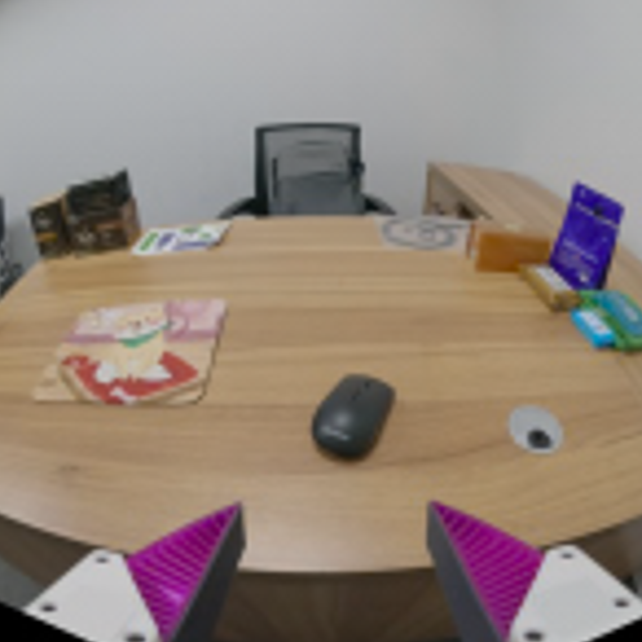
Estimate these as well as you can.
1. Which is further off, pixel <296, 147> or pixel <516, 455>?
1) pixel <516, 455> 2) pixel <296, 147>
2)
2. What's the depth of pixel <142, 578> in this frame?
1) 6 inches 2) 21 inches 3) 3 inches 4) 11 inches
3)
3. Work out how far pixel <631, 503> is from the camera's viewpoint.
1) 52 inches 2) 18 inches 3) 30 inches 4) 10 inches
4)
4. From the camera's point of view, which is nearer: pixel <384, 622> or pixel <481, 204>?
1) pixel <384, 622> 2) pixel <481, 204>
1)
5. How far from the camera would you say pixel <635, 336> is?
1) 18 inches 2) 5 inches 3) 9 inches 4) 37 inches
1)
